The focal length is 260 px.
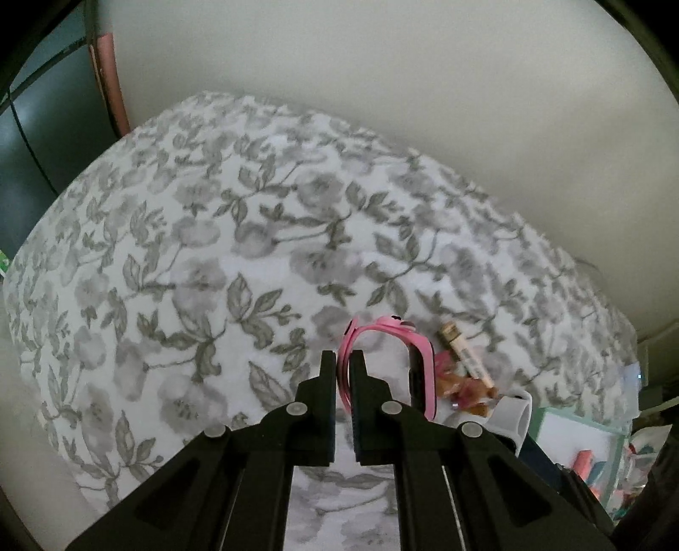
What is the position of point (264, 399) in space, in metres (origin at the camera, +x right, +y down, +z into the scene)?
(-0.063, 0.092, 0.203)

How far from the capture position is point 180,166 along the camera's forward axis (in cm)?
31.9

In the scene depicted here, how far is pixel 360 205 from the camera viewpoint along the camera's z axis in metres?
0.311

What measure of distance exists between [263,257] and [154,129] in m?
0.459

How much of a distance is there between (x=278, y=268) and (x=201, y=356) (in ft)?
0.379

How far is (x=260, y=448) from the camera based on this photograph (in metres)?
0.062

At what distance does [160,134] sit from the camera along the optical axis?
14.29 inches

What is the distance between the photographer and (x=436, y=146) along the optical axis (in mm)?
383

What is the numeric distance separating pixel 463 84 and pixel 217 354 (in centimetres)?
49.0

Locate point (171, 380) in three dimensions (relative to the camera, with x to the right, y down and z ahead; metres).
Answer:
(-0.154, 0.082, 0.195)

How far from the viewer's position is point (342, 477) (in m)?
0.180

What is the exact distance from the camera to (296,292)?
0.250m

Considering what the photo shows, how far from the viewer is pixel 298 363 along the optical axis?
0.221m

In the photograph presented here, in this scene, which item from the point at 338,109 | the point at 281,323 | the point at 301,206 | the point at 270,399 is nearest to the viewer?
the point at 270,399

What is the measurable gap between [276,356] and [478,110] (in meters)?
0.449

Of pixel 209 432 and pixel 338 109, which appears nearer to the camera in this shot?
pixel 209 432

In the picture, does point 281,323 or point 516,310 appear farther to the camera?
point 516,310

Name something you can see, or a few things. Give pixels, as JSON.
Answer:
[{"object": "pinkish-brown strip", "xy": [111, 85]}, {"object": "dark panel", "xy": [47, 140]}]
